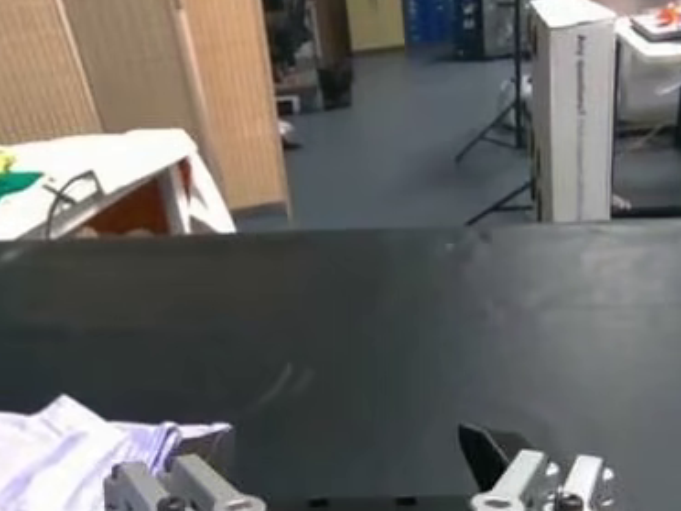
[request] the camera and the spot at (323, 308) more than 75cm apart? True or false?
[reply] False
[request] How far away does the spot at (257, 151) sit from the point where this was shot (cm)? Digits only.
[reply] 276.8
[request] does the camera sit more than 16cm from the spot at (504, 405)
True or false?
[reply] True
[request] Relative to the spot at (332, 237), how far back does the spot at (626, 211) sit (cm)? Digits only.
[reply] 178.7
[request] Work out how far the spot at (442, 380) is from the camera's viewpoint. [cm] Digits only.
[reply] 39.3
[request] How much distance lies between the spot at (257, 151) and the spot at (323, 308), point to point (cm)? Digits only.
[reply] 235.3
